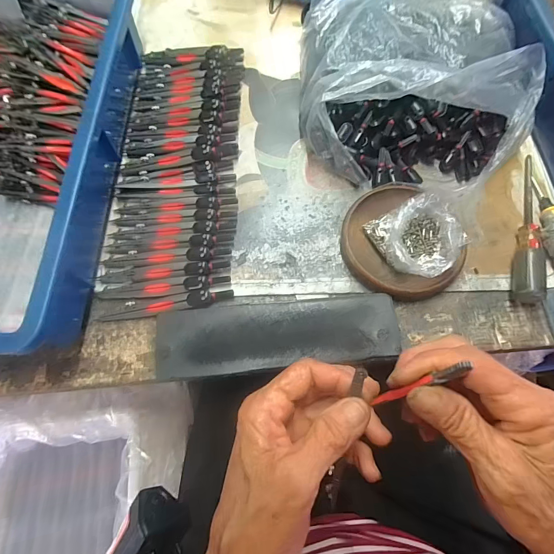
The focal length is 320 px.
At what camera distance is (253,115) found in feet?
1.280

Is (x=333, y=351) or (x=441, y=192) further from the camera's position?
(x=441, y=192)

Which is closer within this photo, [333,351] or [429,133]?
[333,351]

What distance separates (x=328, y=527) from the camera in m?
0.290

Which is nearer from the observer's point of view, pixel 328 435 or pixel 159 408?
pixel 328 435

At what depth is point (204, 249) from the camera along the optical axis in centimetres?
31.2

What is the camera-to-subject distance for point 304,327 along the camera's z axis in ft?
0.940

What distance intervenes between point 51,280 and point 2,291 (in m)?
0.117

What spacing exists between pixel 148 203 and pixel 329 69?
234 millimetres

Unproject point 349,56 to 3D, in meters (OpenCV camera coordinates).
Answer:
(0.075, -0.230, 0.336)

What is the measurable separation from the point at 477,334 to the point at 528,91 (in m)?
0.237

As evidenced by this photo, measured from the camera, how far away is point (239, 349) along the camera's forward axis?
278mm

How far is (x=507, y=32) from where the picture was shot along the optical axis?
360 millimetres

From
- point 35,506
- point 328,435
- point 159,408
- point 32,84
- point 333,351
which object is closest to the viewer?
point 328,435

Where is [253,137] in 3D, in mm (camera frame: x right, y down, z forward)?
(-28, -163, 377)

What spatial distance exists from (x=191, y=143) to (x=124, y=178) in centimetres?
8.3

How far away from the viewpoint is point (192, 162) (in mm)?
347

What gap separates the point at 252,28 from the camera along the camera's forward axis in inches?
17.13

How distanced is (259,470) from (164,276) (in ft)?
0.678

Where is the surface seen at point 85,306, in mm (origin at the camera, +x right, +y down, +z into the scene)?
(-181, 28, 303)

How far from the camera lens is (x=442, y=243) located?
30.2cm

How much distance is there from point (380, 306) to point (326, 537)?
203 millimetres

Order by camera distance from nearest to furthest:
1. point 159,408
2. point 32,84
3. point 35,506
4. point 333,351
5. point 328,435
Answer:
point 328,435
point 333,351
point 32,84
point 159,408
point 35,506
